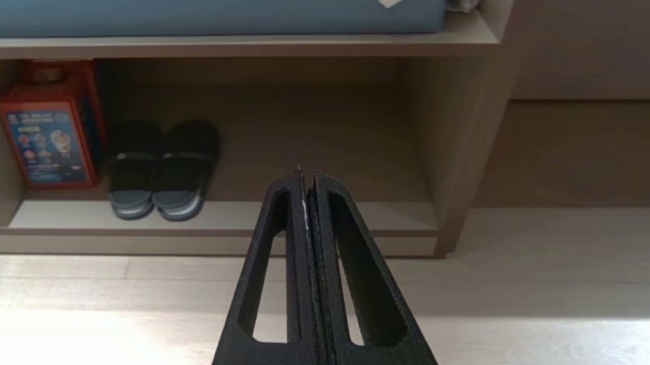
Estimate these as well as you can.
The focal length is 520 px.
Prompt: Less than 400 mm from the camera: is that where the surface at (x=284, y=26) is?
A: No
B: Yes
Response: A

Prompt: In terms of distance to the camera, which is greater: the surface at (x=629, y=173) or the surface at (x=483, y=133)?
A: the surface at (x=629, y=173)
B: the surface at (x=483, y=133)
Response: A

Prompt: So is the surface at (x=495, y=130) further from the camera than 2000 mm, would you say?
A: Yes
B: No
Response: B

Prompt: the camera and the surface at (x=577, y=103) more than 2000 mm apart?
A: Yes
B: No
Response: B

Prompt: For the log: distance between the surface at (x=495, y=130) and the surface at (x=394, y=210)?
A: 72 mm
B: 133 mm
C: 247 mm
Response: C

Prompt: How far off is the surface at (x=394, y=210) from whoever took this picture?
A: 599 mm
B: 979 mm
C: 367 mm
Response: B

